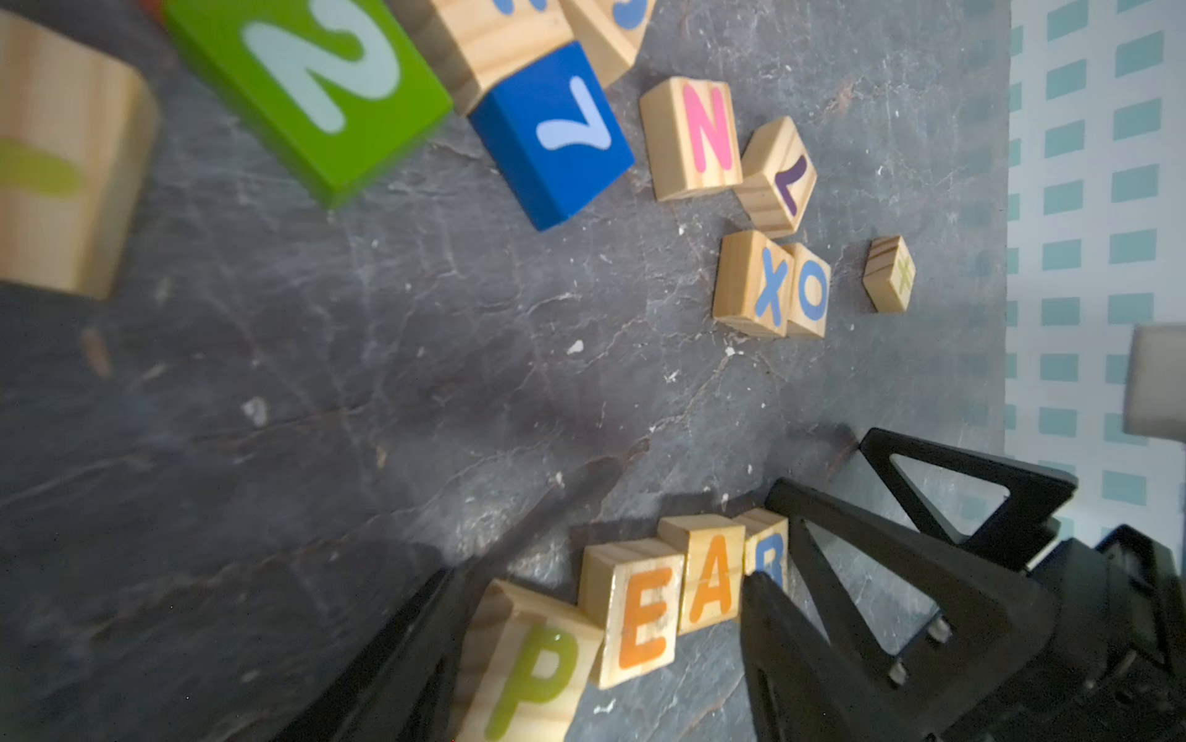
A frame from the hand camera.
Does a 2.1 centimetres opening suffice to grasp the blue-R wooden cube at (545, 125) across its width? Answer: no
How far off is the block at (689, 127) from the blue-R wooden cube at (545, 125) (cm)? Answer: 5.2 centimetres
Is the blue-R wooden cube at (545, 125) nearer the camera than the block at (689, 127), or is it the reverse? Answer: the blue-R wooden cube
